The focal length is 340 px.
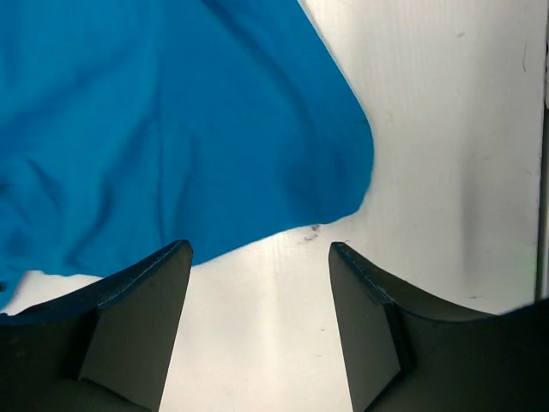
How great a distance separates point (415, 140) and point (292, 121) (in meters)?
0.077

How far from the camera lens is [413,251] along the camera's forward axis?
0.225m

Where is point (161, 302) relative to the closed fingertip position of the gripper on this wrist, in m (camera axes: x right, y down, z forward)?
(-0.031, 0.014, -0.037)

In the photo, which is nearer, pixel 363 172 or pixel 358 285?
pixel 358 285

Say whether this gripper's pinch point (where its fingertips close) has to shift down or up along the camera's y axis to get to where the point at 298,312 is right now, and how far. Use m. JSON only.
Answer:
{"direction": "down", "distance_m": 0.061}

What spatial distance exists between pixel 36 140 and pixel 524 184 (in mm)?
354

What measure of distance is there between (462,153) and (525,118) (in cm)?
3.6

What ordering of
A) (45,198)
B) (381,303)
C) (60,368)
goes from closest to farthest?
(60,368) → (381,303) → (45,198)

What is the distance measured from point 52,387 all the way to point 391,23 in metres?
0.220

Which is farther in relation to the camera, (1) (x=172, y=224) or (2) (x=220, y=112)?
(1) (x=172, y=224)

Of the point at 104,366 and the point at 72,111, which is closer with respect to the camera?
the point at 104,366

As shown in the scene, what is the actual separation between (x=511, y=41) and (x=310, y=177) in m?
0.133

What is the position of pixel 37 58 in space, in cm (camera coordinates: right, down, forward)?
(-17.6, -11.5, 24.9)

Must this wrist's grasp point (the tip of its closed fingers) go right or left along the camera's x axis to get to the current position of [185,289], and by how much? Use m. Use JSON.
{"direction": "left", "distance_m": 0.031}

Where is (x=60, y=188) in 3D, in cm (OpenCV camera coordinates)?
(-17.7, -2.0, 28.0)

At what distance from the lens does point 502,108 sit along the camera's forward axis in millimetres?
189

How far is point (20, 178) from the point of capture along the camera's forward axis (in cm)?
28.8

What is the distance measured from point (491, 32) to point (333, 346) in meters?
0.231

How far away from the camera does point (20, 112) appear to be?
10.48 inches

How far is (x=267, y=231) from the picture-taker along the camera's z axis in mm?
247

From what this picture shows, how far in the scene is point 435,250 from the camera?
0.221m

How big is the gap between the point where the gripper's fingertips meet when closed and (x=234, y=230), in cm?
10.6

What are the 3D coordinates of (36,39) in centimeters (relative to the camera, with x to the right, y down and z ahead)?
(-17.4, -12.7, 24.6)

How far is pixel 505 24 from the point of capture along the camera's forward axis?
0.178 metres

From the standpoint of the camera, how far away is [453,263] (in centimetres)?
22.1

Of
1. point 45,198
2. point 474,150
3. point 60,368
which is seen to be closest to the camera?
point 60,368

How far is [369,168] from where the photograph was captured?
0.709 ft
